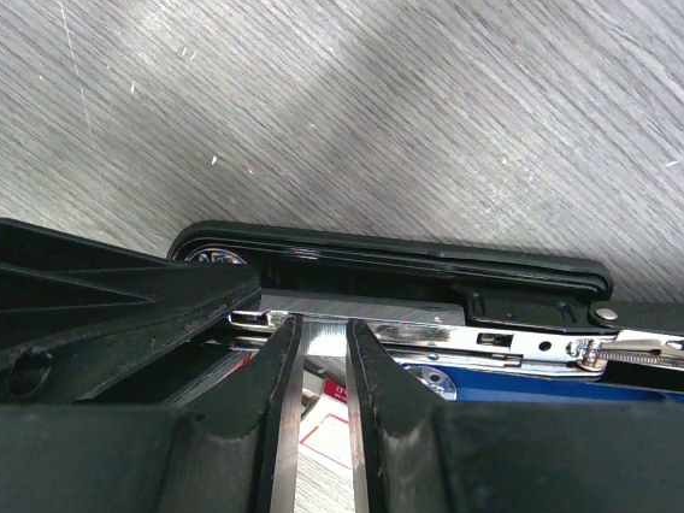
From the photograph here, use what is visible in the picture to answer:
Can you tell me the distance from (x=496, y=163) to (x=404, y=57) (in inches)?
1.71

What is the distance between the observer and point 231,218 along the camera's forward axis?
0.172 m

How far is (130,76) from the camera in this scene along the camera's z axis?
15.5 centimetres

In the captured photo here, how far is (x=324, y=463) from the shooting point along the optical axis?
22.0 cm

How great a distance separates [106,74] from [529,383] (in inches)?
6.96

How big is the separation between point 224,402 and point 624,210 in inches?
5.43

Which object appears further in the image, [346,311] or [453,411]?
[346,311]

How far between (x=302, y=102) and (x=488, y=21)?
59mm

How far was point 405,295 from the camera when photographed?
16.3 centimetres

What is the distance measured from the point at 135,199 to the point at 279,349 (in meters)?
0.098

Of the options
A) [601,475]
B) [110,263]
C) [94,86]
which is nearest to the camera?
[601,475]

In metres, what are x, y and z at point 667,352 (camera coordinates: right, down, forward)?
(0.099, 0.029, 0.143)

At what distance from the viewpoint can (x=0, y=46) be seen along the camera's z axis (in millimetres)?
156

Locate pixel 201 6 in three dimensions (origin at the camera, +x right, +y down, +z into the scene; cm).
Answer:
(-4.2, -7.5, 14.3)

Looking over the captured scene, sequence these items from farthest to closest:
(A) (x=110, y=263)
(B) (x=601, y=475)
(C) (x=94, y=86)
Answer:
(C) (x=94, y=86) > (A) (x=110, y=263) > (B) (x=601, y=475)

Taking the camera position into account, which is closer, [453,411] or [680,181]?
[453,411]

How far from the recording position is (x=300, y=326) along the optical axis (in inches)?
5.30

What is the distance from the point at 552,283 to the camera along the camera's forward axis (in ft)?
0.511

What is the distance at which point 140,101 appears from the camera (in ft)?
0.518

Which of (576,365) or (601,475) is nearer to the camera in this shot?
(601,475)

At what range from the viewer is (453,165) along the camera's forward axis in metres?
0.154

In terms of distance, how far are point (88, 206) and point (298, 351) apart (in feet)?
0.372

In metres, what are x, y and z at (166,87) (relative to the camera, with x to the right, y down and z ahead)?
(-0.057, -0.055, 0.155)
